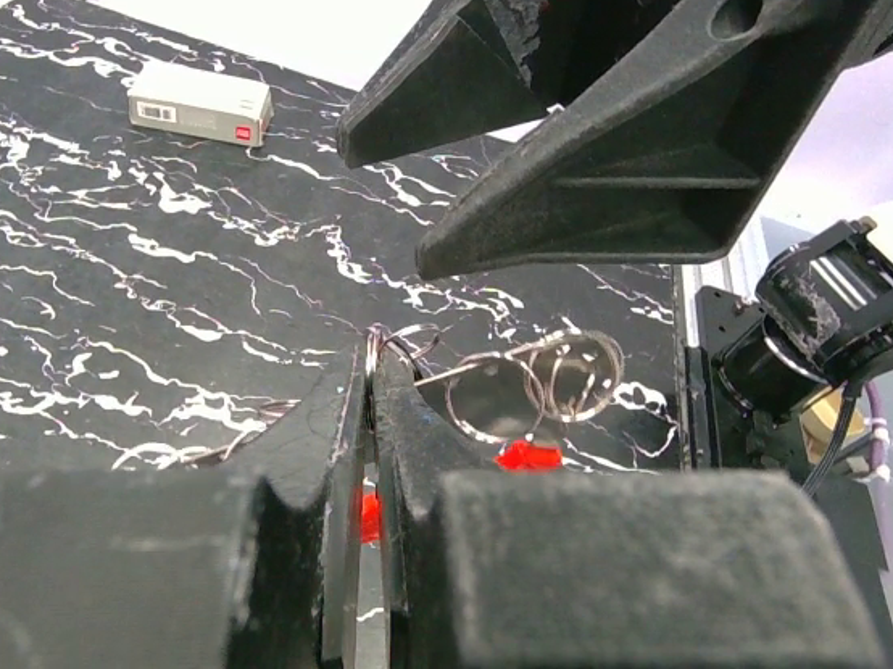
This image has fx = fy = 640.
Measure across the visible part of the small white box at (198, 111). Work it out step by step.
True span ≈ 6.1 cm
Endpoints: (194, 136), (206, 71)
Span in the image = √((206 − 194)² + (136 − 71)²) = 66 px
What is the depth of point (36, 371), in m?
0.384
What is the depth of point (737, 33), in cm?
11.7
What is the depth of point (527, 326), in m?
0.488
